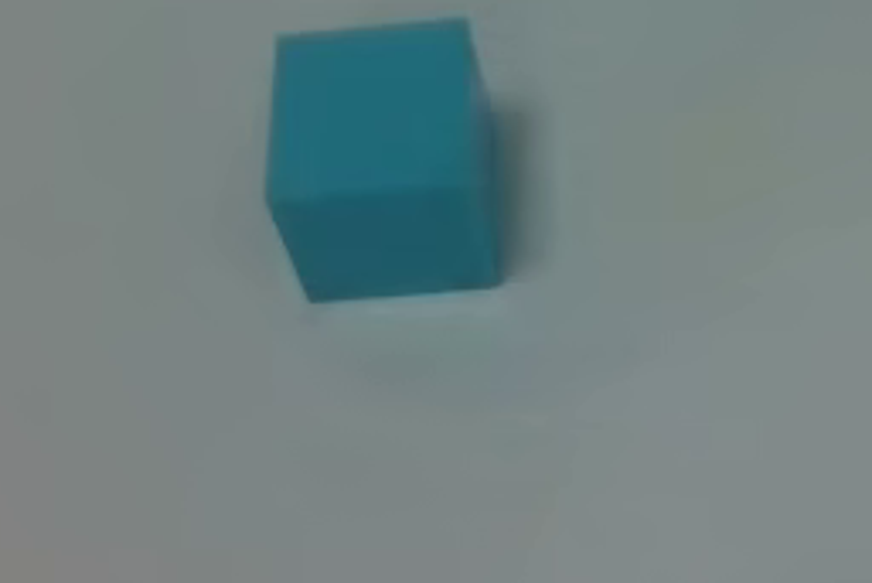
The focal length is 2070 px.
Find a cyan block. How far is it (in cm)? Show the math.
Pixel: (379, 175)
Edges: (369, 27), (391, 295)
Apparent size = √((391 - 369)² + (295 - 27)²) = 269 px
Real size ≈ 5.3 cm
Depth = focal length · real size / apparent size = 2070 · 5.3 / 269 = 40.8 cm
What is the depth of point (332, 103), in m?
0.401
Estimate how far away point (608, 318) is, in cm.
40.7
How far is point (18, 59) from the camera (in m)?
0.465
